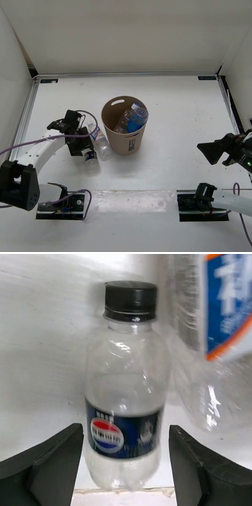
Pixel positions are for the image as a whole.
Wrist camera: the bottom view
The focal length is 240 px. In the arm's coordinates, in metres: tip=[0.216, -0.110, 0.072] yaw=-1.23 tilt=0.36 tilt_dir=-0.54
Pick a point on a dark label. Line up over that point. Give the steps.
Dark label: at (123, 431)
Where the gripper would land: (122, 423)
Offset right in the picture ≈ 0.001 m
Offset up in the picture ≈ -0.007 m
Picture right, in the arm's axes = (cos(yaw), sin(yaw)) = (cos(-1.23), sin(-1.23)) = (0.334, -0.942)
Picture up, in the arm's axes = (-sin(yaw), cos(yaw)) = (0.942, 0.334)
Move = offset right × picture right + offset up × picture up = 0.001 × (0.334, -0.942) + (-0.007) × (0.942, 0.334) = (-0.006, -0.003) m
Goal = tip + move = (0.216, -0.110) + (-0.006, -0.003) = (0.210, -0.113) m
Distance to move = √((-0.006)² + (-0.003)²) = 0.007 m
Lined up before moving (within 0.02 m)? 0.007 < 0.02, so yes
